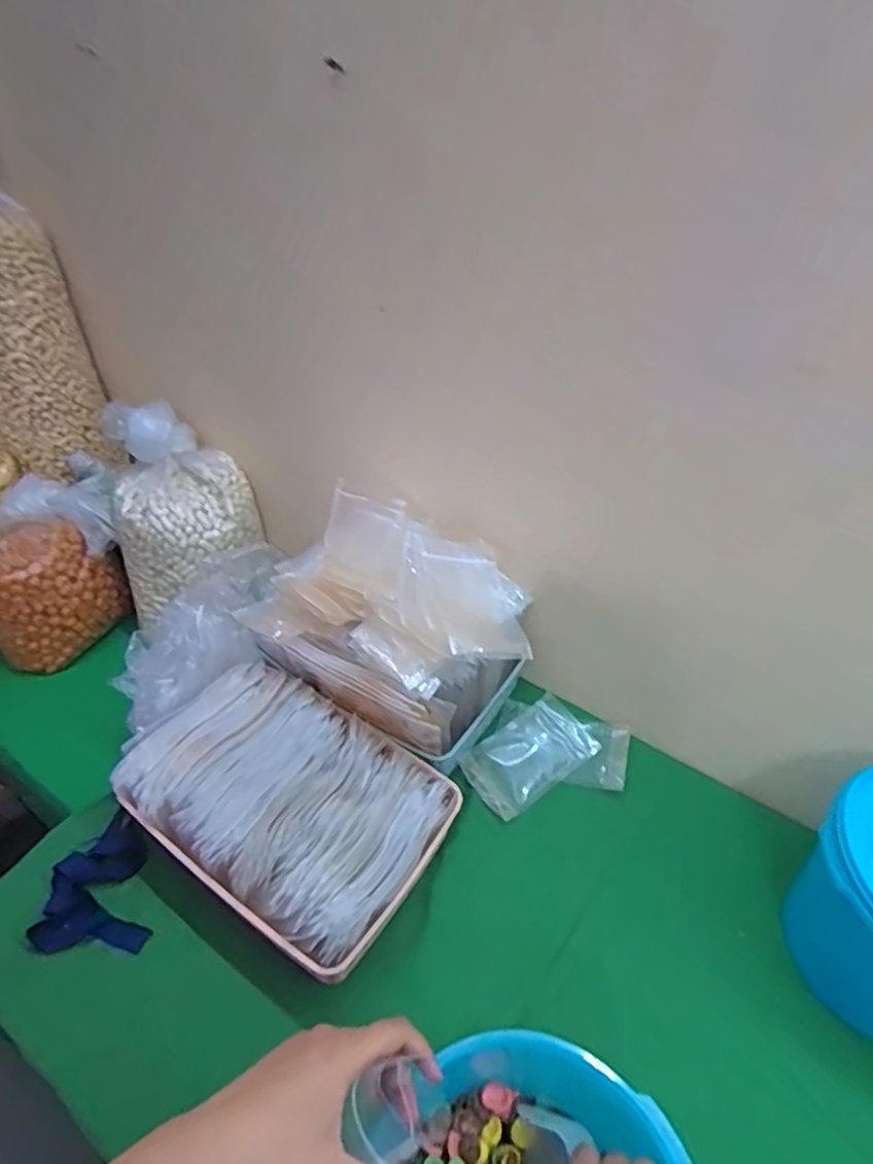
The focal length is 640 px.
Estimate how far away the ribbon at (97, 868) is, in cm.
69.2
